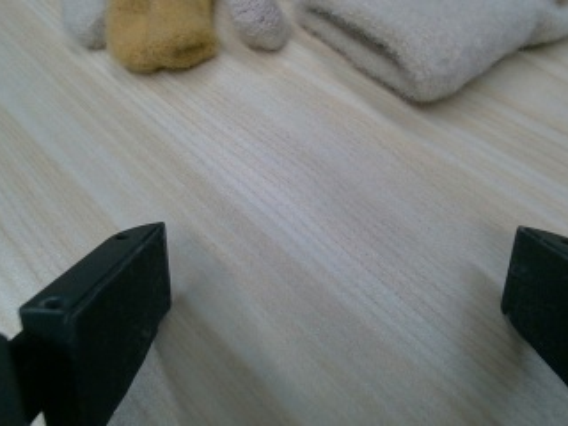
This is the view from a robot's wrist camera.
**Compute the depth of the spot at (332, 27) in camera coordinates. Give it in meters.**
Looks like 0.141 meters.

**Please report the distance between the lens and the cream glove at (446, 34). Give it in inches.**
4.6 inches, roughly.

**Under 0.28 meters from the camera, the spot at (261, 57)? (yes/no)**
Yes

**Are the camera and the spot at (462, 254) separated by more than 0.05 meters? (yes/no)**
Yes

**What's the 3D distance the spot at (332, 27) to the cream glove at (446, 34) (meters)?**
Estimated: 0.043 meters.

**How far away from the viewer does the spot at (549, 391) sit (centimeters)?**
About 8.8 centimeters from the camera.

